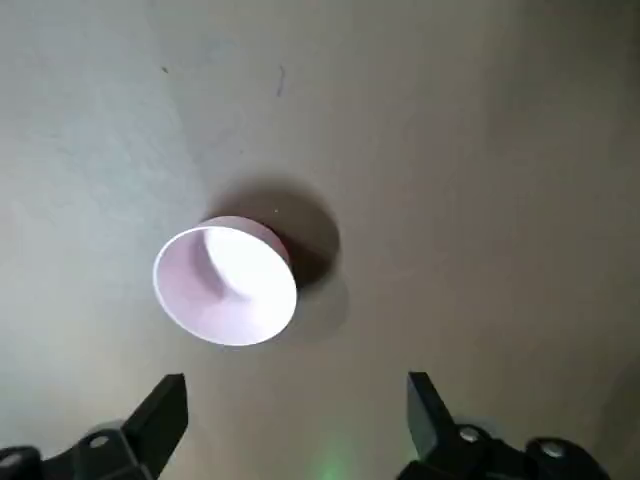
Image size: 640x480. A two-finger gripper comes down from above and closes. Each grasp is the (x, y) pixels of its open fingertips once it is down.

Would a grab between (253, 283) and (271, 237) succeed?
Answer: No

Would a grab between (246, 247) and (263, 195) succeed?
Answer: Yes

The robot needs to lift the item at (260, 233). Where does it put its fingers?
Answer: [[249, 242], [271, 205]]

